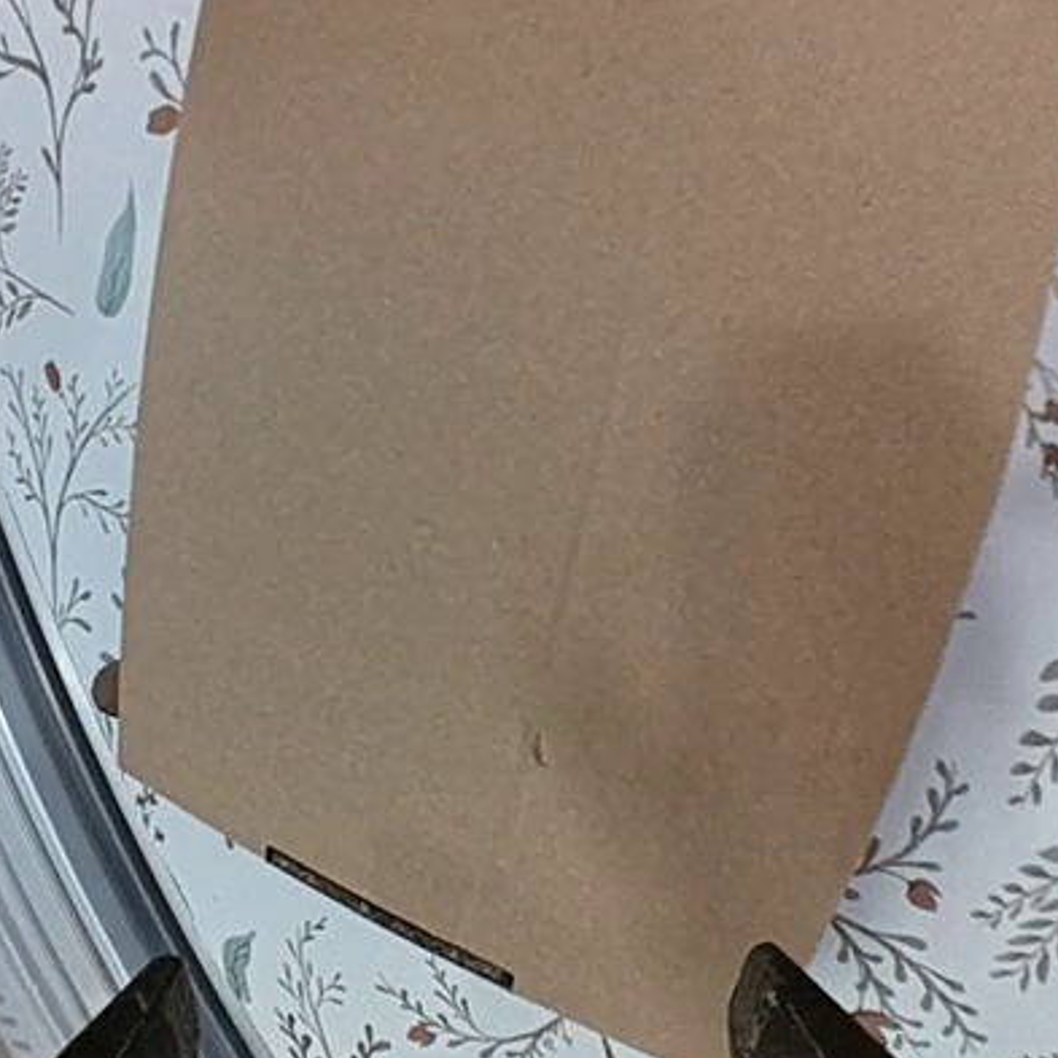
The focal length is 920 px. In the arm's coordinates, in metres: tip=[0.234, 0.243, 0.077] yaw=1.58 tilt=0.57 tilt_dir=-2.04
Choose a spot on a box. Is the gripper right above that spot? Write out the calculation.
Box: at (615, 224)
Going straight down, the gripper lands at: (585, 862)
Gap right in the image ≈ 0.004 m
Gap up in the image ≈ 0.085 m
Image right, in the arm's axes = (cos(yaw), sin(yaw)) = (cos(1.58), sin(1.58)) = (-0.009, 1.000)
Image up, in the arm's axes = (-sin(yaw), cos(yaw)) = (-1.000, -0.009)
Move = gap right × image right + gap up × image up = 0.004 × (-0.009, 1.000) + 0.085 × (-1.000, -0.009) = (-0.085, 0.003) m
New position = tip + move = (0.234, 0.243) + (-0.085, 0.003) = (0.149, 0.246) m
Distance to move = √((-0.085)² + 0.003²) = 0.085 m
Lined up (within 0.02 m)? 0.085 ≥ 0.02, so no
